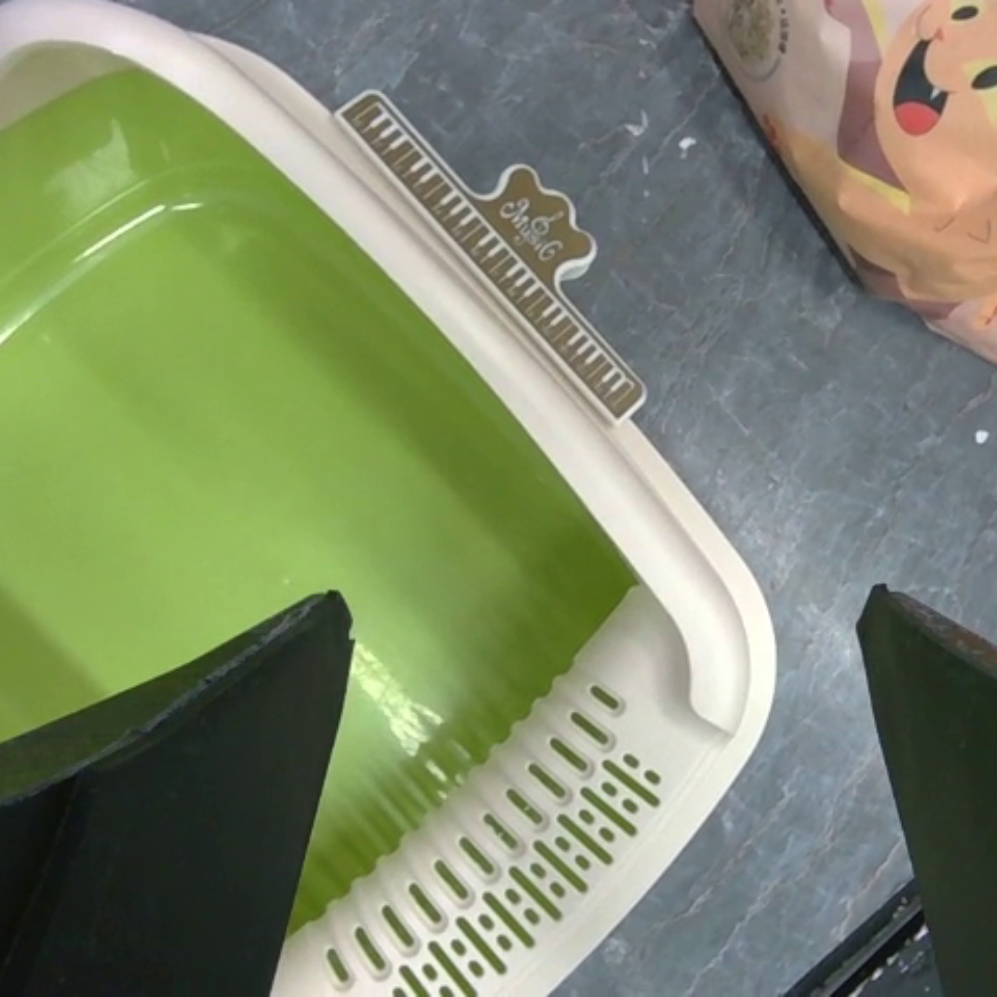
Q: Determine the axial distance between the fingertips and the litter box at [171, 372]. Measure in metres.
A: 0.207 m
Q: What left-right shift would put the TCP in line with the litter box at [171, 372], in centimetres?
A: 18.9 cm to the left
